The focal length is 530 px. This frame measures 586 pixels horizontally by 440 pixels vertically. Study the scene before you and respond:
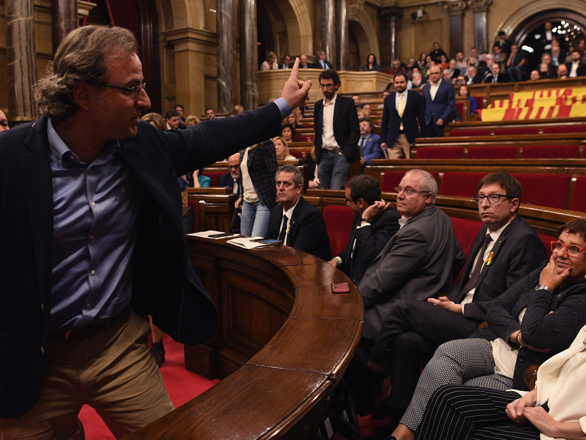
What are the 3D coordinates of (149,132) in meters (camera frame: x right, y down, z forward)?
(-0.34, -0.21, 1.26)

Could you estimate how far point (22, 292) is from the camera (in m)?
1.06

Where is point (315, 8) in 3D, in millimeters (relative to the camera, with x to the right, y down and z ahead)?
(557, -5222, 13076)

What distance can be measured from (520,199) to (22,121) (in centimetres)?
624

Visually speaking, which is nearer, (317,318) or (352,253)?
(317,318)

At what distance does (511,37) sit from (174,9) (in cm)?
926

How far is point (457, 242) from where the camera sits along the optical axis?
2.62 metres

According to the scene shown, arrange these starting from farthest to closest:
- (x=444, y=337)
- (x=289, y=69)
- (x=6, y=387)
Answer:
(x=289, y=69), (x=444, y=337), (x=6, y=387)

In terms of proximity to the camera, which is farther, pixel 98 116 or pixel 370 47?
pixel 370 47

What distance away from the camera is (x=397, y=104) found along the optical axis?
5390mm

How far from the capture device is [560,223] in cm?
230

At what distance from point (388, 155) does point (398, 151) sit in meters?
0.11

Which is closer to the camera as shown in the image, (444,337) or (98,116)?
(98,116)

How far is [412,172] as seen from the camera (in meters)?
2.57

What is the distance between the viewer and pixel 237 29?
1035cm

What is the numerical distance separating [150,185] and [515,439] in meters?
1.16

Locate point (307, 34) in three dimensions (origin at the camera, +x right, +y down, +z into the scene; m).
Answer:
(0.36, -4.48, 12.79)

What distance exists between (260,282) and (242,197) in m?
1.85

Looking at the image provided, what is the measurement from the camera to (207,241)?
110 inches

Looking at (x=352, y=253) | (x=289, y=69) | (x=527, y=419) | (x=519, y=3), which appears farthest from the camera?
(x=519, y=3)

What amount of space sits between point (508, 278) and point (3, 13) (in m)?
7.43

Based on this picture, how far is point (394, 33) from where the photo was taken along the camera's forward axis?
51.2 ft

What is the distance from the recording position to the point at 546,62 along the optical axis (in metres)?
9.43
